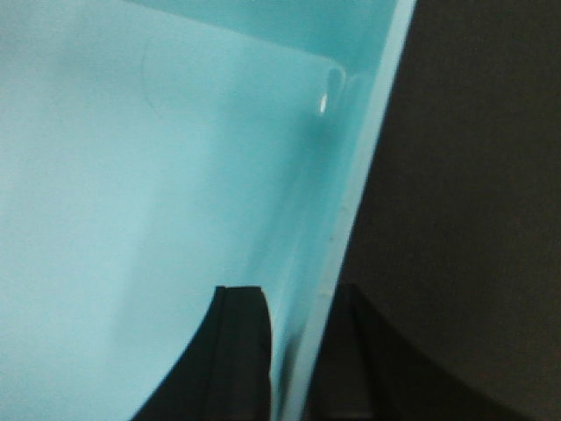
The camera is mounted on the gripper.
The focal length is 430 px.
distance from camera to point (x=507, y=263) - 22.0 cm.
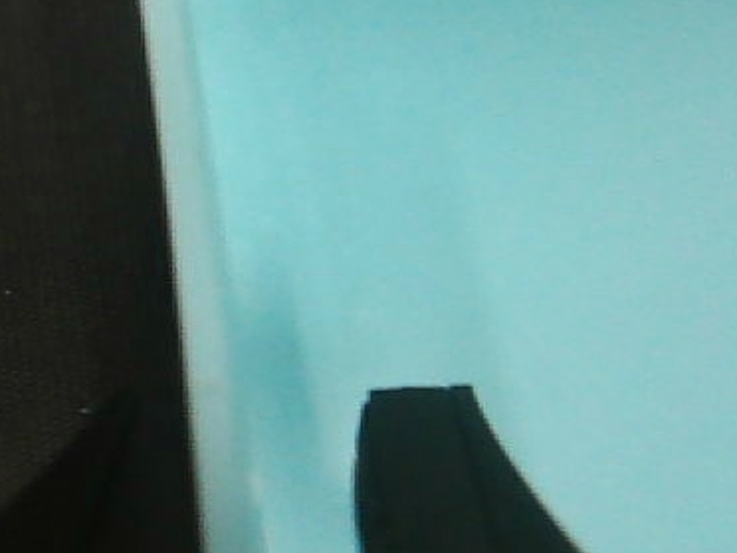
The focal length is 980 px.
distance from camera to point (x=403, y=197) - 19.9 cm.
